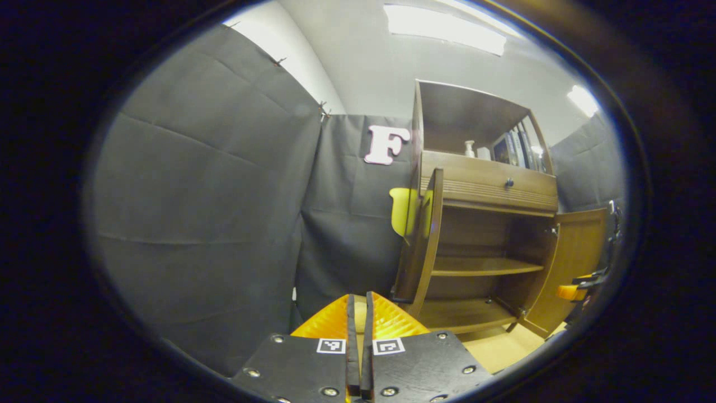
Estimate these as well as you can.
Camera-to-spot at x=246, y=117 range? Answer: 73.1 cm
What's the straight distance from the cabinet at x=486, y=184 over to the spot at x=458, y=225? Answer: 23.2 cm
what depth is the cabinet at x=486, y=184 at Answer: 44.0 cm
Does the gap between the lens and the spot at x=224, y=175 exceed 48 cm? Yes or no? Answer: Yes
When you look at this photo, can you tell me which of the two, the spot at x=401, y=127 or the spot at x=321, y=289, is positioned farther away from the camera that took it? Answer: The spot at x=401, y=127
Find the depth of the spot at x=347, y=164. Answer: 97.9 cm
